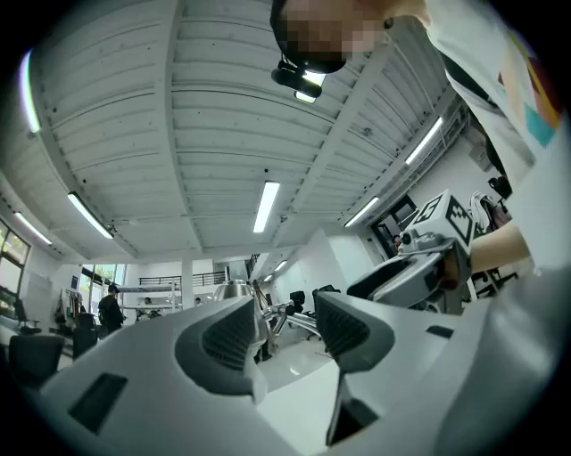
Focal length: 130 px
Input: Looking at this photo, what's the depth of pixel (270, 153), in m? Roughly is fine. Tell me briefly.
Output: From the lens, pixel (270, 153) is about 1.76 m away.
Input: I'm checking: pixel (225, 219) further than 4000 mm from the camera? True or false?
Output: False
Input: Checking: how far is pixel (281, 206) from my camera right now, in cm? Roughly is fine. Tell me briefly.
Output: The z-distance from the camera to pixel (281, 206) is 281 cm.
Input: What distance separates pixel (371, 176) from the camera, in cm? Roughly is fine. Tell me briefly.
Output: From the viewpoint of this photo, pixel (371, 176) is 249 cm away.
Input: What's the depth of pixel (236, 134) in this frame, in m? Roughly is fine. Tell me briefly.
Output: In this image, the depth of pixel (236, 134) is roughly 1.43 m.
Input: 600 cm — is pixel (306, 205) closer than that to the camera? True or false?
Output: True
